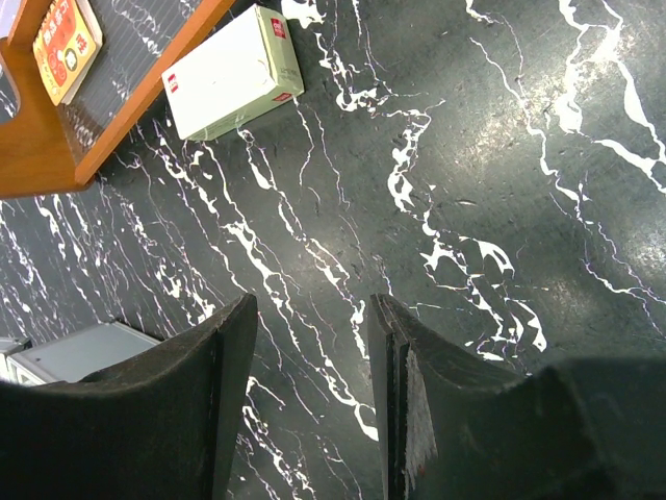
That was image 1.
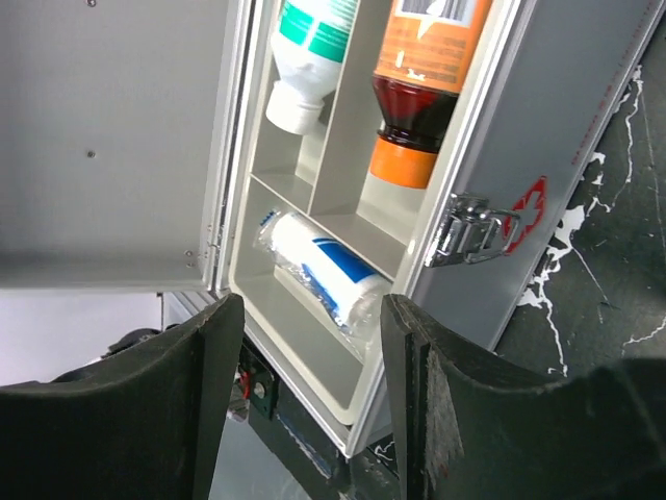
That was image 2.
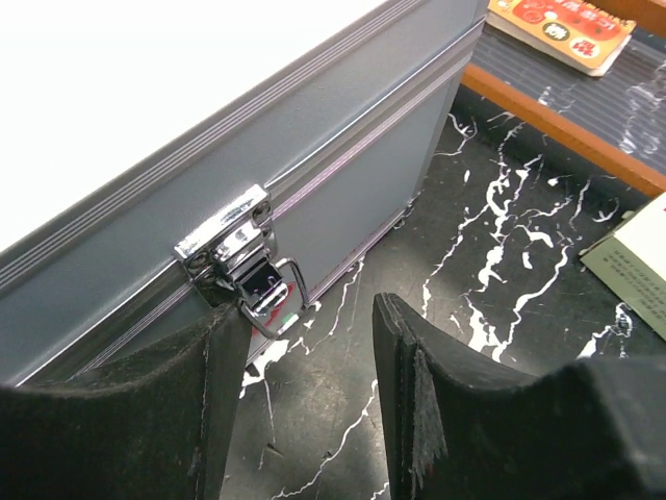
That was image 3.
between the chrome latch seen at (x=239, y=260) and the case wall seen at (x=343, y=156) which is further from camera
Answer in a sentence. For the chrome latch seen at (x=239, y=260) versus the case wall seen at (x=343, y=156), the deeper object is the case wall.
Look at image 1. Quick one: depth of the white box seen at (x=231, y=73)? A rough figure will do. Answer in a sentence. The depth of the white box seen at (x=231, y=73) is 288 mm.
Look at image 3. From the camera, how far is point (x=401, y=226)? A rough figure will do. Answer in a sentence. The camera is separated from point (x=401, y=226) by 256 mm.
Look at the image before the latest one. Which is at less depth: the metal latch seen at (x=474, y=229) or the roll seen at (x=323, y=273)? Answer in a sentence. Between the roll seen at (x=323, y=273) and the metal latch seen at (x=474, y=229), the nearer to the camera turns out to be the metal latch.
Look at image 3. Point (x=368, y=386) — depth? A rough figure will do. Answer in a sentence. The distance from the camera to point (x=368, y=386) comes out to 212 mm.
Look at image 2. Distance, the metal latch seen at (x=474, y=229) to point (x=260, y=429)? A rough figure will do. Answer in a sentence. Between the metal latch seen at (x=474, y=229) and point (x=260, y=429), the distance is 466 mm.
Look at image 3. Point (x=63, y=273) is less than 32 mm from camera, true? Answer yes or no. no
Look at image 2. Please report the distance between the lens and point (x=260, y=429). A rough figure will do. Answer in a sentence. The depth of point (x=260, y=429) is 524 mm.
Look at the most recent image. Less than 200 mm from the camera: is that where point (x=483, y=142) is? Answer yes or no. no
